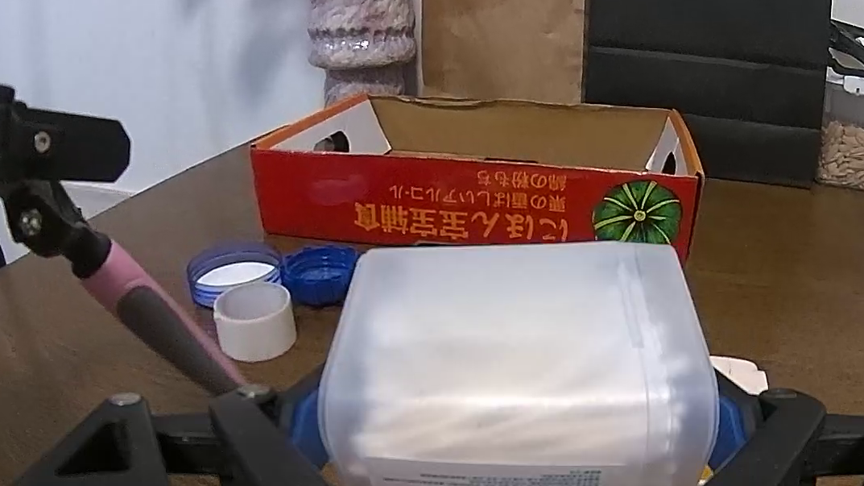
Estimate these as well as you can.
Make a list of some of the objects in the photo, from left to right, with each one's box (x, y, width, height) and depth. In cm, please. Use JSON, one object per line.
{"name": "blue plastic lid", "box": [187, 243, 95, 65], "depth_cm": 37.2}
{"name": "white tape roll", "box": [213, 282, 83, 80], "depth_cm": 27.9}
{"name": "red cardboard box", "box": [250, 95, 453, 165], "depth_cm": 39.8}
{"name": "blue plastic lid", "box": [282, 245, 76, 62], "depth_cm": 34.2}

